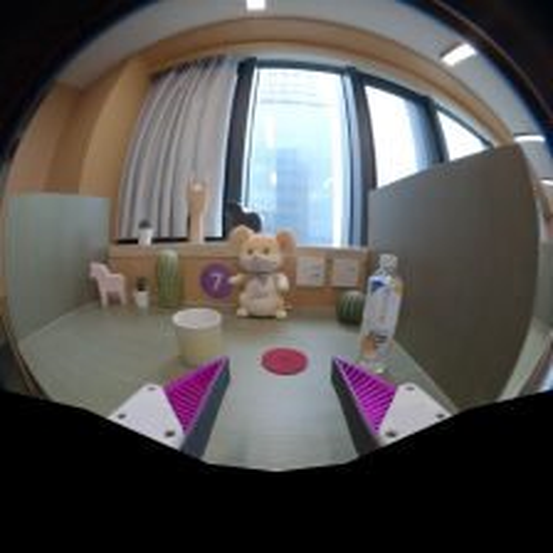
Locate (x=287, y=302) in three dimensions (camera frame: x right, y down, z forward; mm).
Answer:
(34, 86, 697)

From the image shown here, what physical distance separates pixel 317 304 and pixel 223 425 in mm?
523

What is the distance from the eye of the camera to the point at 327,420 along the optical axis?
0.781ft

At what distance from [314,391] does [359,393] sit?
0.773 feet

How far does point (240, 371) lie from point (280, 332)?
18.3 centimetres

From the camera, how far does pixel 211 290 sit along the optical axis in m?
0.705

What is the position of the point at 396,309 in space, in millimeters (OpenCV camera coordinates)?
(197, 56, 316)

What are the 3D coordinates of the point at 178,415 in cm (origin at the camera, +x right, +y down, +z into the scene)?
(-4.5, 6.4, 7.5)

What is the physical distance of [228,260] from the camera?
69.3 cm

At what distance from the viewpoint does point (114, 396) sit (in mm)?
221

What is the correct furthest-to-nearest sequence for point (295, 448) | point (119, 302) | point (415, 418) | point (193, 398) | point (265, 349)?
point (119, 302) → point (265, 349) → point (295, 448) → point (193, 398) → point (415, 418)

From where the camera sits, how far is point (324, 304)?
69.7cm

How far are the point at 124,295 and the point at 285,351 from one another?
0.607 metres

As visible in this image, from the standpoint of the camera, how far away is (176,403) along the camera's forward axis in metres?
0.085

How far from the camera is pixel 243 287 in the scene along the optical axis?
70.3 centimetres

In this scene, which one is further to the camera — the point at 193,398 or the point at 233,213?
the point at 233,213

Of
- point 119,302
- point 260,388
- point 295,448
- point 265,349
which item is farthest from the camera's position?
point 119,302

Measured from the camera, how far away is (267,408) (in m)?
0.266

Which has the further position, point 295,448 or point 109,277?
point 109,277

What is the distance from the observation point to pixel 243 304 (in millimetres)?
605

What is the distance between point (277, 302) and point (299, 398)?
1.104 ft

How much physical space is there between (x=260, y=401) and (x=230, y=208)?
699 mm

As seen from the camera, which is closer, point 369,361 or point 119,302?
point 369,361
